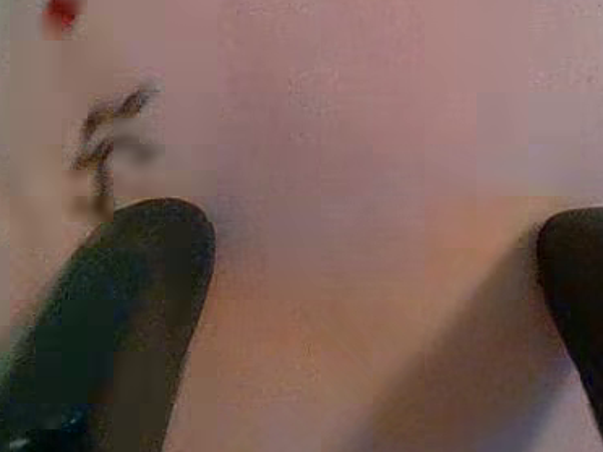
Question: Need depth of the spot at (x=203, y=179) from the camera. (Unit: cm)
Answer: 10.8 cm

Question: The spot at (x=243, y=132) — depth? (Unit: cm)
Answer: 10.5 cm

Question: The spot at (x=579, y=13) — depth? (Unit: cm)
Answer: 10.4 cm

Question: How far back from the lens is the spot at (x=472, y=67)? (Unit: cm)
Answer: 10.4 cm

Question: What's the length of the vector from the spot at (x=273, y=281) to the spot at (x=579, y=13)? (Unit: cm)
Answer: 6.6 cm

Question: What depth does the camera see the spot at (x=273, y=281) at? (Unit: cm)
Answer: 10.6 cm

